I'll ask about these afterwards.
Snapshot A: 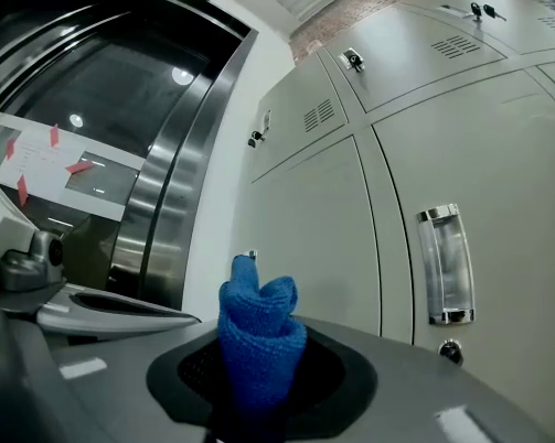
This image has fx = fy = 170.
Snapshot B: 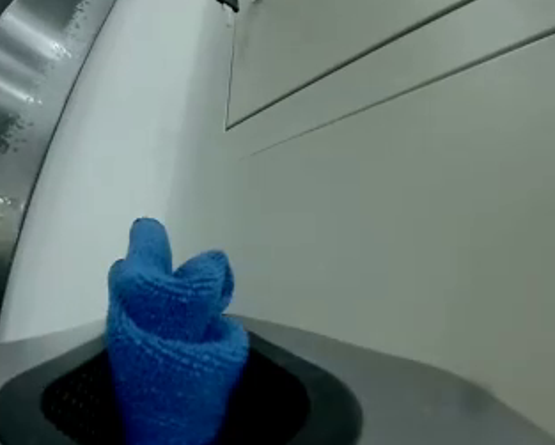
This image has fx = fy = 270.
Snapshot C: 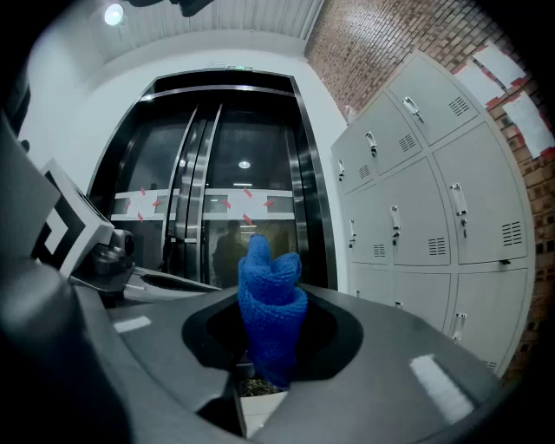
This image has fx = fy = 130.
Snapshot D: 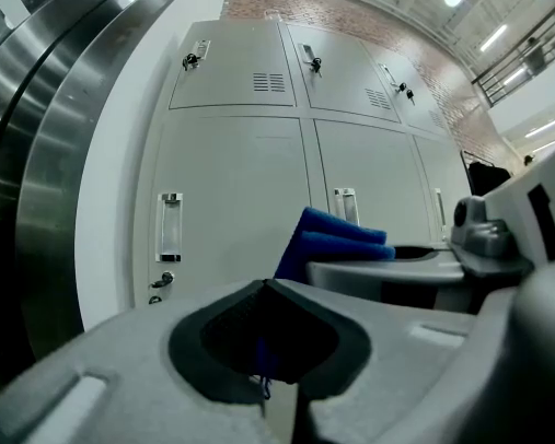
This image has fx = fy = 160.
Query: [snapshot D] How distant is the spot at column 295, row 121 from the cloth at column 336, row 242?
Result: It's about 261mm.
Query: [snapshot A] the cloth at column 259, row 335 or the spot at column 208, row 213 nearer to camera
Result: I'd say the cloth at column 259, row 335.
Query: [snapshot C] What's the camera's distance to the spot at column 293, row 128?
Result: Its depth is about 1213mm.
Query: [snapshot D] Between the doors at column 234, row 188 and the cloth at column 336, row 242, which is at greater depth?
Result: That's the doors.
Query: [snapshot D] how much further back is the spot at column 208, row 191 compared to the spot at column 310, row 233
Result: The spot at column 208, row 191 is farther by 121mm.
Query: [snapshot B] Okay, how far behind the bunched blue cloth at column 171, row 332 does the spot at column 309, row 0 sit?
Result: Close to 87mm.
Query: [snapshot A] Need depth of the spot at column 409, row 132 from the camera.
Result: Around 164mm.
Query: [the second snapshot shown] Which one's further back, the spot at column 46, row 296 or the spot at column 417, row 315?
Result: the spot at column 46, row 296
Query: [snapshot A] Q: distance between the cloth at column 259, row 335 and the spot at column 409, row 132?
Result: Estimated: 253mm.
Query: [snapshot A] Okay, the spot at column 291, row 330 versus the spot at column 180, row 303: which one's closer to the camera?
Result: The spot at column 291, row 330, I think.
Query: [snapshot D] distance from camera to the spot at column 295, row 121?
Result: I'd say 276mm.
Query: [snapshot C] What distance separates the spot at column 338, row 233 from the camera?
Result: I'd say 840mm.
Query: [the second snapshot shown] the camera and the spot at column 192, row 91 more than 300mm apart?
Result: No
